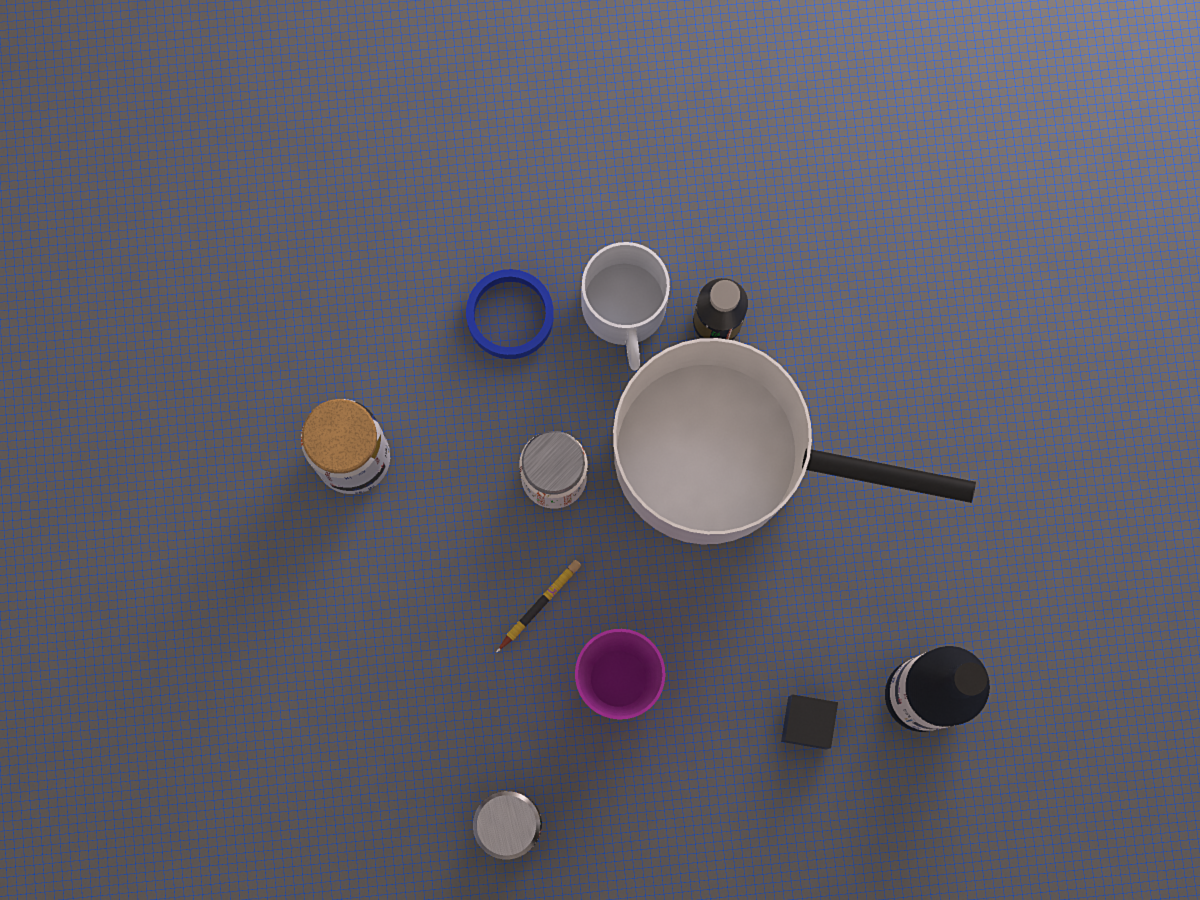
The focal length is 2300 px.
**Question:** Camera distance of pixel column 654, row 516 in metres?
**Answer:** About 2.31 m.

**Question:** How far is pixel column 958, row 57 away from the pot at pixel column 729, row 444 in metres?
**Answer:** About 0.50 m.

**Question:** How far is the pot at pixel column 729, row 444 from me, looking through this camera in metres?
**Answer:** About 2.42 m.

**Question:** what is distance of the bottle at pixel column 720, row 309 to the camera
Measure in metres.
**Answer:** About 2.32 m.

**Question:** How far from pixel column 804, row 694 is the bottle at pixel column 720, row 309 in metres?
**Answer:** About 0.41 m.

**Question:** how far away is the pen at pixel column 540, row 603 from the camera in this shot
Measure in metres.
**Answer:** About 2.39 m.

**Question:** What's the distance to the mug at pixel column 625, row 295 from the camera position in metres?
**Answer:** About 2.44 m.

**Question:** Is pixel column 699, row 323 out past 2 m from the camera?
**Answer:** Yes.

